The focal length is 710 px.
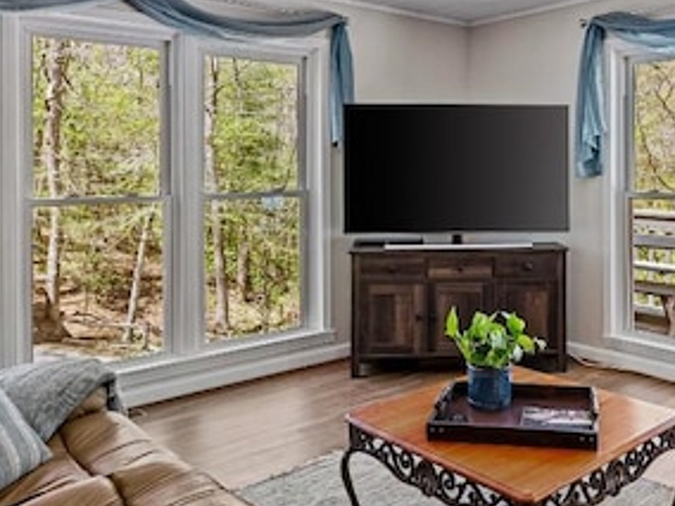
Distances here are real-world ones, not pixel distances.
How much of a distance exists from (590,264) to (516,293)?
64 centimetres

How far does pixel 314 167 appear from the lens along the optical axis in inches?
190

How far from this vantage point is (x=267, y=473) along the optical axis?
129 inches

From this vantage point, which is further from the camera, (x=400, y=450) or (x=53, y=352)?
(x=53, y=352)

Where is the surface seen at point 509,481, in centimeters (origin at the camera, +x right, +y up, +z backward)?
(50, -64, -204)

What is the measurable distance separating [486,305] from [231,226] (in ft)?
5.45

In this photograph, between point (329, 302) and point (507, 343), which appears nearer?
point (507, 343)

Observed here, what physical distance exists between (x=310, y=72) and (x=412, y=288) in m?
1.58

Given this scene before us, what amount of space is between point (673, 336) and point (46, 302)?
11.9ft

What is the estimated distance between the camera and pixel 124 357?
4.42 meters

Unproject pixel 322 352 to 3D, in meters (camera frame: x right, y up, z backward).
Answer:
(-0.06, -0.64, -4.92)

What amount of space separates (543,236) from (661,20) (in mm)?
1680

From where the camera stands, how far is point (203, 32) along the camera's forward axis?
4206 mm

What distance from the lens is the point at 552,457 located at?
2.16 metres

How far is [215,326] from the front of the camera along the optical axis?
470cm

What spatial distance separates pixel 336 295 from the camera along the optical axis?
16.2 feet

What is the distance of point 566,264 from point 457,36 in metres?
2.01

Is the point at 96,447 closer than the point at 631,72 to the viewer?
Yes

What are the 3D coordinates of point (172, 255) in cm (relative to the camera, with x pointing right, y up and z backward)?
(-92, 1, -447)

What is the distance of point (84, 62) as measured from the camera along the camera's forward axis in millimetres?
4146

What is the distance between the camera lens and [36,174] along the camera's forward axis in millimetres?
4086
